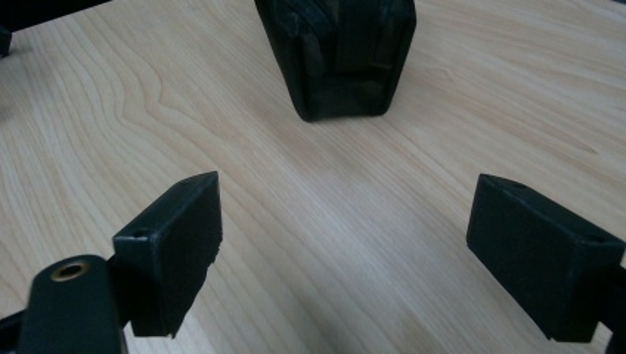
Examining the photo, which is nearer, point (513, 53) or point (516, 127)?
point (516, 127)

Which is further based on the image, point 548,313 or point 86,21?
point 86,21

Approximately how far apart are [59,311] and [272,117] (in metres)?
0.17

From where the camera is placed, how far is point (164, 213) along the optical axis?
0.231ft

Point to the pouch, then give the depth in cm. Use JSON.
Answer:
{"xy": [335, 55], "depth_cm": 16.3}

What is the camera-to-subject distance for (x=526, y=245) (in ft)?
0.25

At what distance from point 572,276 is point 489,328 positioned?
7.5 cm

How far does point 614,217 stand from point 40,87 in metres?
0.37

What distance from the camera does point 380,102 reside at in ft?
0.64

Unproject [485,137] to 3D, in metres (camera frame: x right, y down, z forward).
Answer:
(0.101, -0.023, 0.187)

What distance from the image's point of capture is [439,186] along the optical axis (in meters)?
0.17

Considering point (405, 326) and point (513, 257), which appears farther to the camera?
point (405, 326)

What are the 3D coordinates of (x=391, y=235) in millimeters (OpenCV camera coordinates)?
(37, 28, 151)

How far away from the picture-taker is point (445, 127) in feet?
0.64

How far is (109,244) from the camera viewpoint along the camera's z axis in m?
0.16

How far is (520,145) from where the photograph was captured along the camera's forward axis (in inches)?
7.18

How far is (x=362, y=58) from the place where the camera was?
165 millimetres

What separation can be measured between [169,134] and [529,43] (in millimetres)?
273
